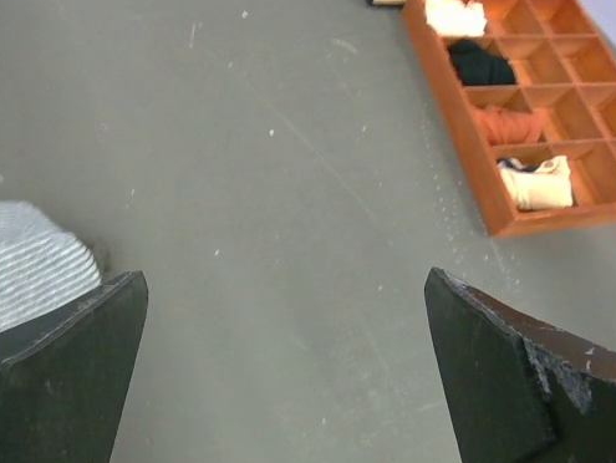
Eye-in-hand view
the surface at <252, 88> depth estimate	22.4 inches.
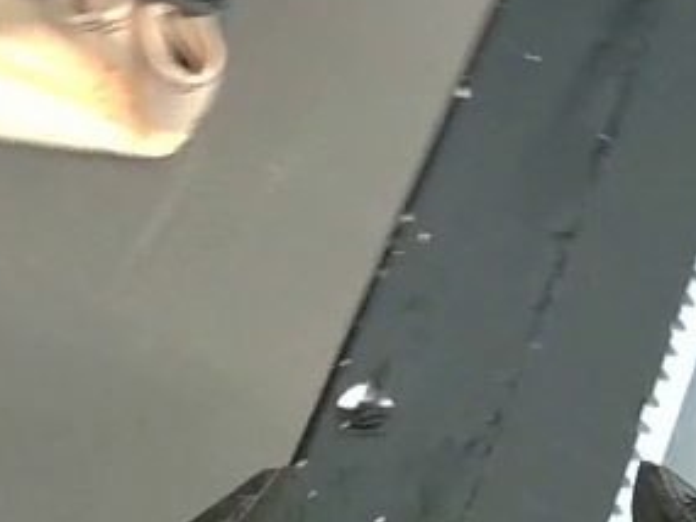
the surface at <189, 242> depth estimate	12.6 inches.
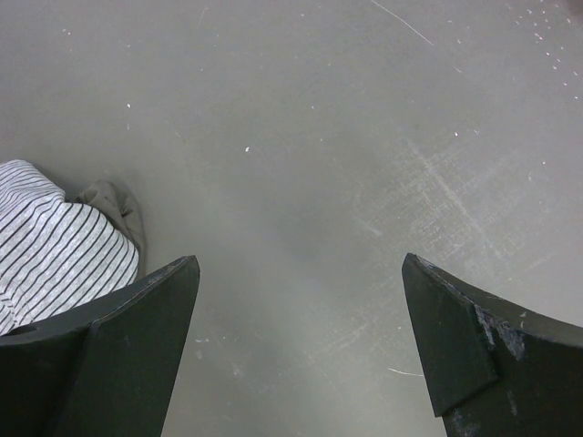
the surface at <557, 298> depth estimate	10.8 inches.
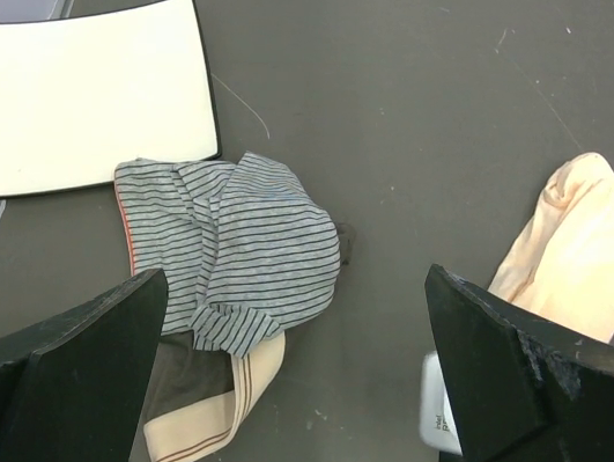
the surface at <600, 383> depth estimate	2.5 inches.
